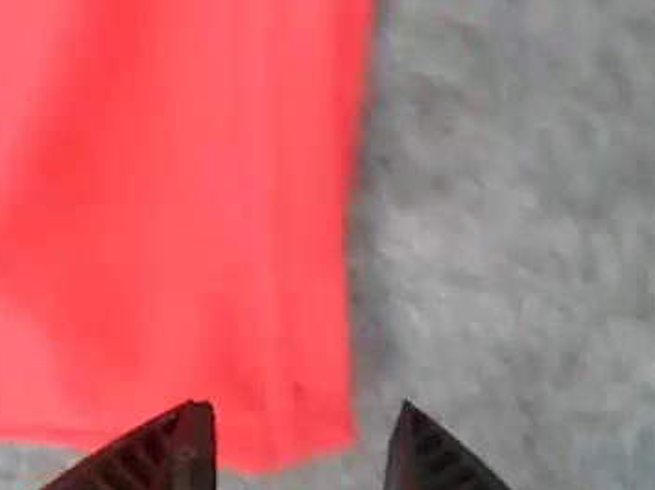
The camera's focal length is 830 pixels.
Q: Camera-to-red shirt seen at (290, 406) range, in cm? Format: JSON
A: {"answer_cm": 18}
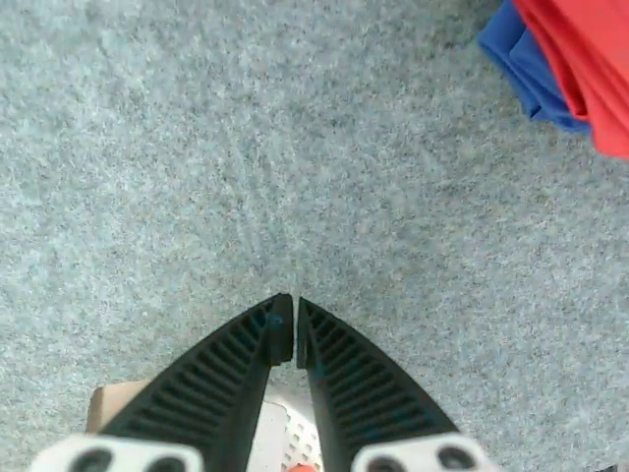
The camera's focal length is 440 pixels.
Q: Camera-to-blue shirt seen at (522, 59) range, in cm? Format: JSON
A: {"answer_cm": 16}
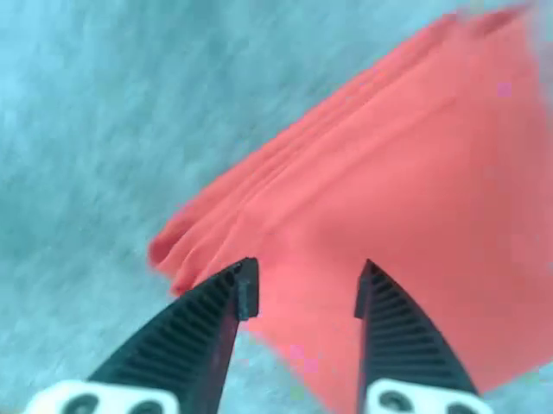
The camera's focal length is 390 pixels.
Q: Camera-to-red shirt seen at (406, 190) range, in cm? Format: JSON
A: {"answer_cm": 17}
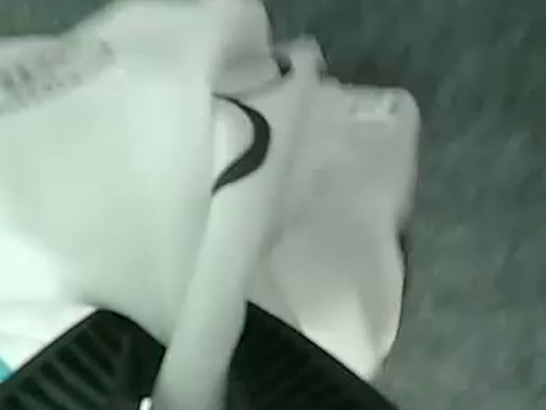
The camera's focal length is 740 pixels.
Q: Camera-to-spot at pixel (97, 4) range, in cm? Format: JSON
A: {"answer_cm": 23}
